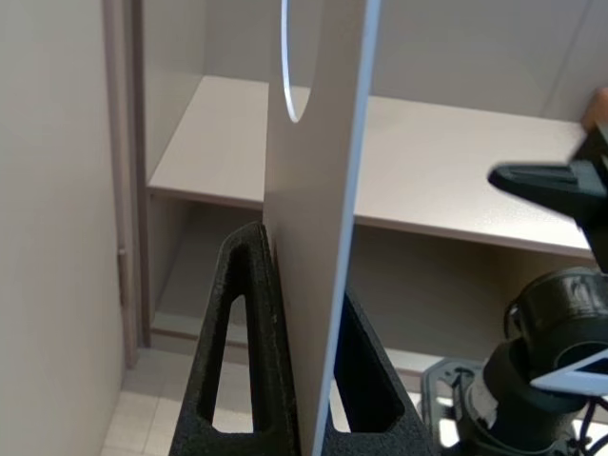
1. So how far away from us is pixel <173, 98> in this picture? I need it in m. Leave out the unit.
1.109
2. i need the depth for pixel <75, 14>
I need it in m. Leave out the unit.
0.687
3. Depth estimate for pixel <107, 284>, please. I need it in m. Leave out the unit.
0.946
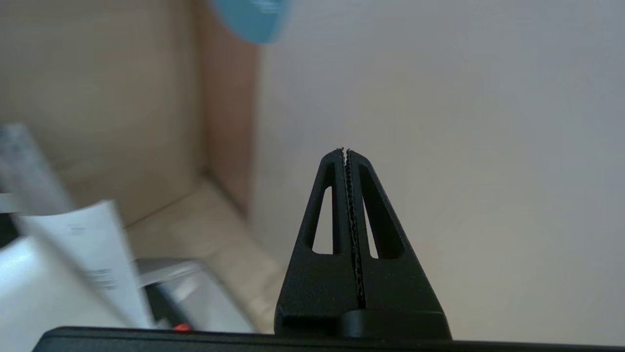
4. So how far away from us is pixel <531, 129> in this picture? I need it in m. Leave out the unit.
0.348
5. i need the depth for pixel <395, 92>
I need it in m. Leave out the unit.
0.454
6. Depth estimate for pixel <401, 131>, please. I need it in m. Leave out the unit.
0.476
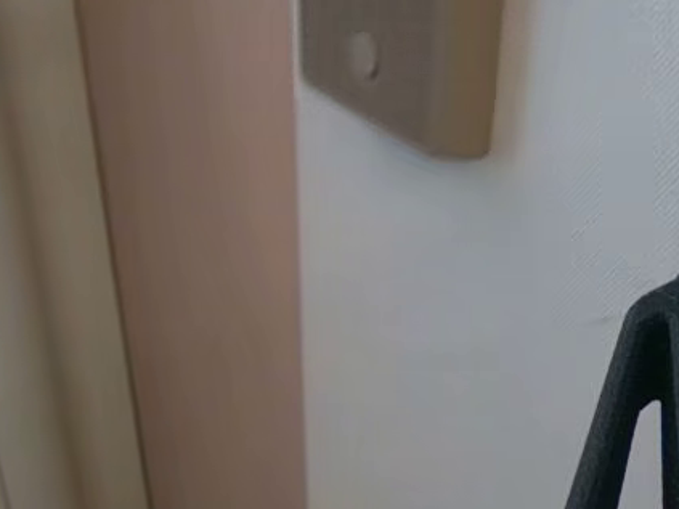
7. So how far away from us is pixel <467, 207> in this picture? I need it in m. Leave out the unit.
0.341
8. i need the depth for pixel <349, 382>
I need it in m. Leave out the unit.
0.444
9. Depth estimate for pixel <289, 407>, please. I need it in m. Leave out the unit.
0.600
